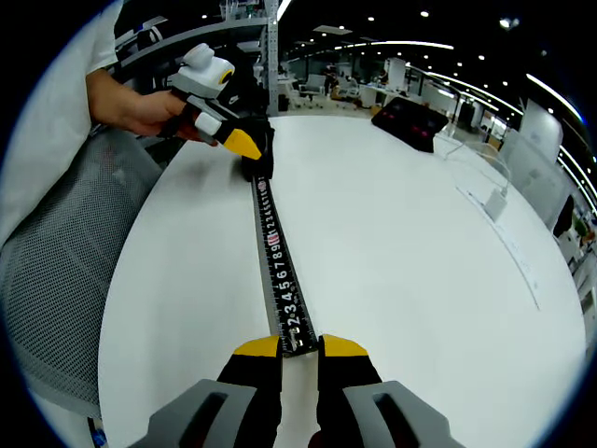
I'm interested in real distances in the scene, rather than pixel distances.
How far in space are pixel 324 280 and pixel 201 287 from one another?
4.40 inches

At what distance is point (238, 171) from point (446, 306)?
0.336 m

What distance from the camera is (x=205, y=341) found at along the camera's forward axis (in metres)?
0.125

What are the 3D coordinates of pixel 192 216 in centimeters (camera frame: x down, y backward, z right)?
(-2.6, -22.5, -13.8)

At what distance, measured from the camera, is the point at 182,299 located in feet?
0.489

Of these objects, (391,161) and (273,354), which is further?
(391,161)

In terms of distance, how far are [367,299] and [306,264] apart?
0.064 metres

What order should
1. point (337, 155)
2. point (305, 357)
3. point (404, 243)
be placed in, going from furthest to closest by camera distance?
point (337, 155) > point (404, 243) > point (305, 357)

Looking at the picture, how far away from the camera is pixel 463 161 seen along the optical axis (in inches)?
16.82

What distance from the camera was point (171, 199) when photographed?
9.92 inches

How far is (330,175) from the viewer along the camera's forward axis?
29.1 centimetres

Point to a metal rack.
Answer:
(271, 42)

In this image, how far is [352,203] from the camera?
24.6 centimetres

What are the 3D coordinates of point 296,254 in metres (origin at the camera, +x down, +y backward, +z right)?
(0.017, -0.190, -0.004)

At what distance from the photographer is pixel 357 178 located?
0.948 ft

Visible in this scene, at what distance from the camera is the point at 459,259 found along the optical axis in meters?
0.182

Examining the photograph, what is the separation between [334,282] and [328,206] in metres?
0.105

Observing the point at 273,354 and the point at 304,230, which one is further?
the point at 304,230
